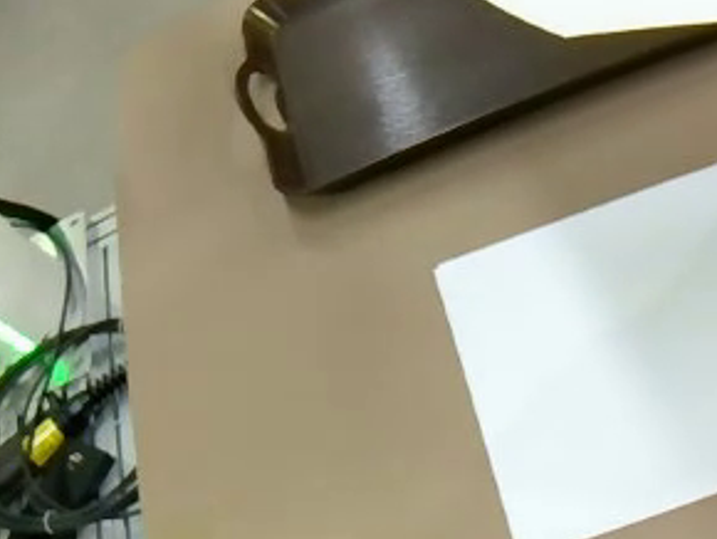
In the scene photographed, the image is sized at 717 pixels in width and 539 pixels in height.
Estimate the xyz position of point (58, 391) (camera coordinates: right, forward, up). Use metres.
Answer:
(-0.297, 0.841, -0.114)

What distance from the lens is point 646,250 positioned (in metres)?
0.53

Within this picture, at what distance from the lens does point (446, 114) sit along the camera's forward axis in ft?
2.18

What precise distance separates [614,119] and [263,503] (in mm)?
351

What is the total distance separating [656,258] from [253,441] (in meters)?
0.28

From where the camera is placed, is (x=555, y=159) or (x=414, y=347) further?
(x=555, y=159)

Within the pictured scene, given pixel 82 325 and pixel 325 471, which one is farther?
pixel 82 325

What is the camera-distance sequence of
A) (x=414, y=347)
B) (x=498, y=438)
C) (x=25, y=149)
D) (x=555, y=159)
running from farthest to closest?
(x=25, y=149) → (x=555, y=159) → (x=414, y=347) → (x=498, y=438)

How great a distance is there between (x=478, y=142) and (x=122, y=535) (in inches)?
17.40

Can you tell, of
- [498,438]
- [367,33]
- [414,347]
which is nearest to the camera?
[498,438]

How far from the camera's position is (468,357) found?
534 mm

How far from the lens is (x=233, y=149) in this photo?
747 millimetres

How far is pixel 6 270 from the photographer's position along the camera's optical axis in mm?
841

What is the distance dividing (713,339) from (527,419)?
0.12m

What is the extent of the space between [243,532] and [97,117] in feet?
7.50

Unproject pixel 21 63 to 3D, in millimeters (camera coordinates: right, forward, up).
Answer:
(-1241, 3094, 787)

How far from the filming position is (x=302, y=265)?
63.4 centimetres

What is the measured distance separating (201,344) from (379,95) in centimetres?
24.3

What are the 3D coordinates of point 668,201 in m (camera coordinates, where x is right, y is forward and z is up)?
(0.197, 0.547, 0.047)

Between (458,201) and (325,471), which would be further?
(458,201)

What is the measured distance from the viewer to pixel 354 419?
1.768 feet

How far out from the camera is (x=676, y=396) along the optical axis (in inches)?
18.37

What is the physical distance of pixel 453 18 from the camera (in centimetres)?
73.4
